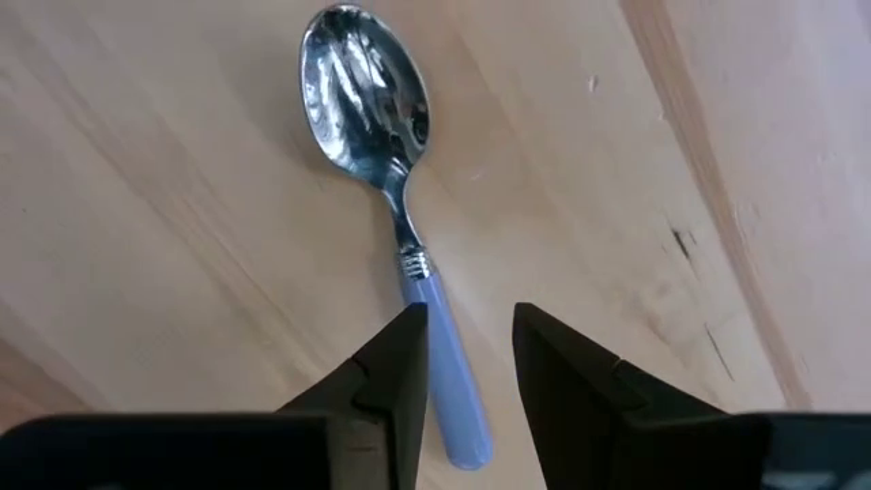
how about the spoon at pixel [395, 204], up or down from the gripper's centerline in the gripper cam?
Up.

If you want to line up with the spoon at pixel [395, 204], is it a left or a right move?
Left.

fingertips to the spoon at pixel [395, 204], forward component along the gripper's axis only? [cm]
Approx. 4 centimeters.

